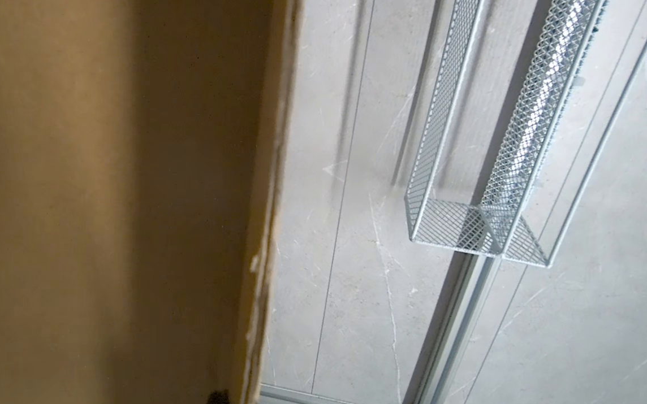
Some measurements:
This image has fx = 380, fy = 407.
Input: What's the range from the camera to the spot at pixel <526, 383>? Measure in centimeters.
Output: 69.2 cm
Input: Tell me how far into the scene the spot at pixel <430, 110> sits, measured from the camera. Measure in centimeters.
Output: 46.3 cm
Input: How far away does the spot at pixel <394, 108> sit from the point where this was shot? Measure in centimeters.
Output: 49.1 cm
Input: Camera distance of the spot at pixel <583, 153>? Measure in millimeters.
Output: 522 mm
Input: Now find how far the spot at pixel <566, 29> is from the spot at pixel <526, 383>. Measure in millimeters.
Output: 504 mm
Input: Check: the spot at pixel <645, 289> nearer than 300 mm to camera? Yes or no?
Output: no
